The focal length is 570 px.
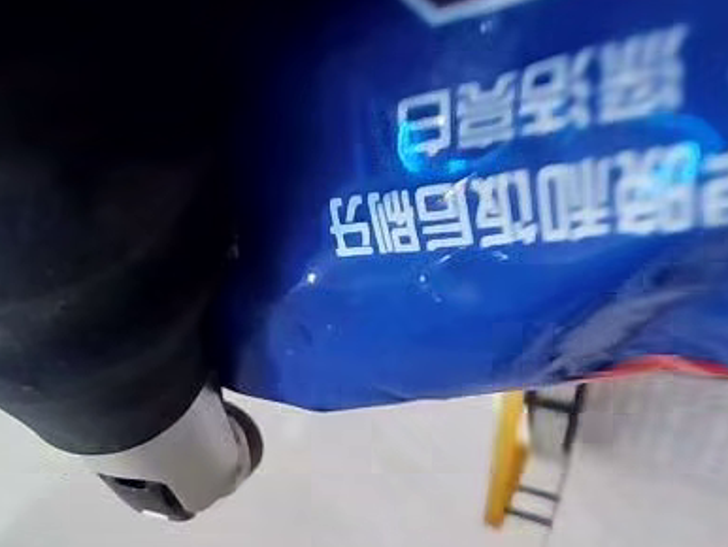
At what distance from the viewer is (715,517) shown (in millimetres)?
540

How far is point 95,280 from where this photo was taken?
6.2 cm

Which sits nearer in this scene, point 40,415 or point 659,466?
point 40,415

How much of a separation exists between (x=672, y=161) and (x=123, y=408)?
2.78 inches

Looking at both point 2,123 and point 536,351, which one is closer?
point 2,123

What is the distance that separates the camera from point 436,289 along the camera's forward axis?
0.231 feet

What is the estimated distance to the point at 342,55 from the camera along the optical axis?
0.220 ft

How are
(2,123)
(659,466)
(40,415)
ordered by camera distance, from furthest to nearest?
(659,466)
(40,415)
(2,123)

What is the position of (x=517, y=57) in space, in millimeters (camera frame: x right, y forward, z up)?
(15, 61, 21)

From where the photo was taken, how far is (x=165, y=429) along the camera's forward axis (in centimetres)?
8.2

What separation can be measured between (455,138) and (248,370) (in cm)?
4.7

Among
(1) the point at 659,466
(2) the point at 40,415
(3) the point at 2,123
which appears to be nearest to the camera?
(3) the point at 2,123

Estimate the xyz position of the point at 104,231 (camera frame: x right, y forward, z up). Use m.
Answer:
(-0.028, 0.059, 0.005)

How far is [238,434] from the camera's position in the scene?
9.7cm

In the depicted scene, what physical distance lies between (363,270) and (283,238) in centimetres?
1.2

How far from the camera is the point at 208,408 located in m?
0.088

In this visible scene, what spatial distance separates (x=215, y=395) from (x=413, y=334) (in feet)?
0.119

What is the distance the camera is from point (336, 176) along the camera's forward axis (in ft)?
0.232

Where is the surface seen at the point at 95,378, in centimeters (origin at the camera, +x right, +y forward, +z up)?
(-3.5, 7.0, -1.3)

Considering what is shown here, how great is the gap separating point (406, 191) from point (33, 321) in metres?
0.045

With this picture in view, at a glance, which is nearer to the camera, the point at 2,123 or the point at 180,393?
the point at 2,123

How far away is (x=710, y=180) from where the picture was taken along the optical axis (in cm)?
5.9
